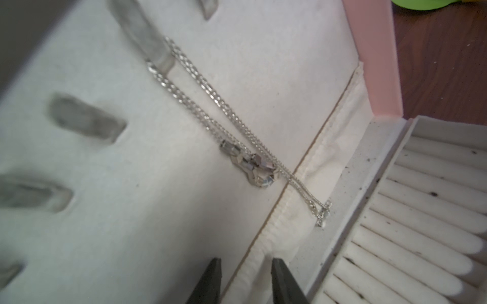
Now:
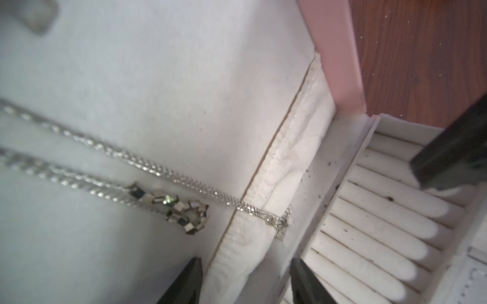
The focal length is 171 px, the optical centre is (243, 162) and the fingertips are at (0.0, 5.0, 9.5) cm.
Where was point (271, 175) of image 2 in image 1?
[318, 158]
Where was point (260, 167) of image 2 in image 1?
[310, 149]
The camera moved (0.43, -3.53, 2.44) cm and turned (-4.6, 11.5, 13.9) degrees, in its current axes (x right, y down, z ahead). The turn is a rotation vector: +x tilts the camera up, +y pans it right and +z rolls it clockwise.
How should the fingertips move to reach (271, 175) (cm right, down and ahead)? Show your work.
Same point in image 1: (318, 158)
Lens distortion: small
Corrected for the turn = (318, 158) rotated by (4.6, -11.5, -13.9) degrees = (276, 132)
Disparity in y = 132 − 175 = -43 px
Pixels from centre = 132 − 162 = -30 px
Depth = (focal length × move down − pixels from centre × move ahead) / disparity = (171 × (-3.53) − (-30) × 2.44) / (-43) = (-603.63 − (-73.2)) / (-43) = -530.43 / (-43) = 12.3 cm
Right of the camera = (x − centre x) × depth / focal length = (271 − 243) × 12.3 / 171 = 2.0 cm
Down from the camera = (y − centre y) × depth / focal length = (175 − 162) × 12.3 / 171 = 0.9 cm
Offset = (right, down, depth) − fingertips = (2.0, 0.9, 12.3) − (0.0, 5.0, 9.5) = (2.0, -4.1, 2.8) cm
Between the fingers? no
